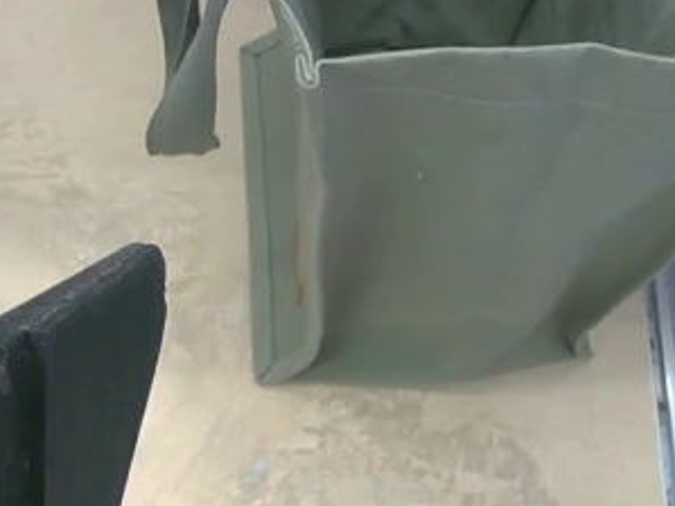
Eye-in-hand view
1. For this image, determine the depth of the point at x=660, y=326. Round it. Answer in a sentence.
The range from the camera to the point at x=660, y=326 is 60 cm.
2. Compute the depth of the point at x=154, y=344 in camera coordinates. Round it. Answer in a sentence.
The camera is separated from the point at x=154, y=344 by 15 cm.
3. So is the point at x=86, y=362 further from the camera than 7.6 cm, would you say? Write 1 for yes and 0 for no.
1
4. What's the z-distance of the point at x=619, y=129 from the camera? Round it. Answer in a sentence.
Measured from the camera, the point at x=619, y=129 is 33 cm away.
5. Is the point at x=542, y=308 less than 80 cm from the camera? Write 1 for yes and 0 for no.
1
